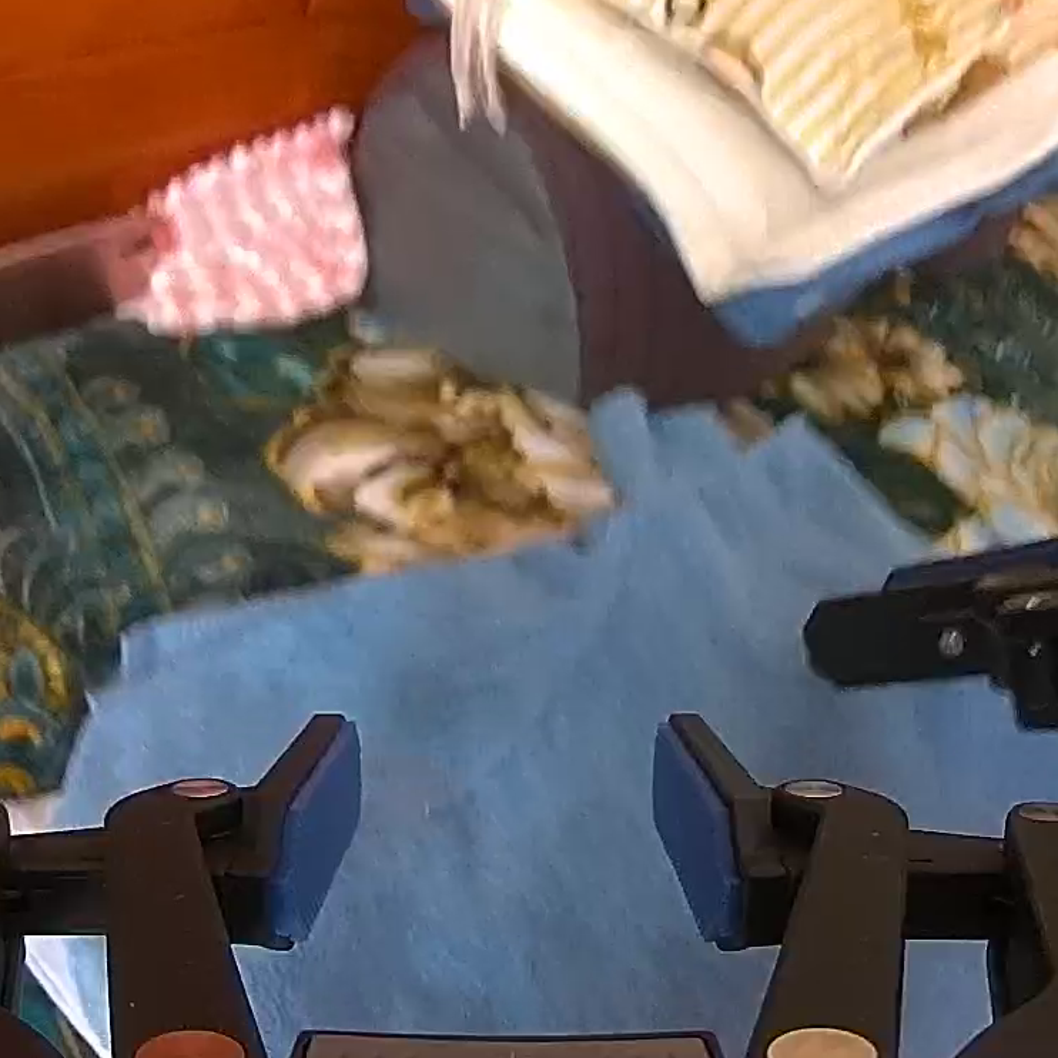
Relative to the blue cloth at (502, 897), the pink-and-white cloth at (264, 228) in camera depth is farther.
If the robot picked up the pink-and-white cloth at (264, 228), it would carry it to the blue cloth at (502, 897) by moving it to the right in the frame.
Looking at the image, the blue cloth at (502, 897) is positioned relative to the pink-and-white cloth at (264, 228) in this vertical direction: down.
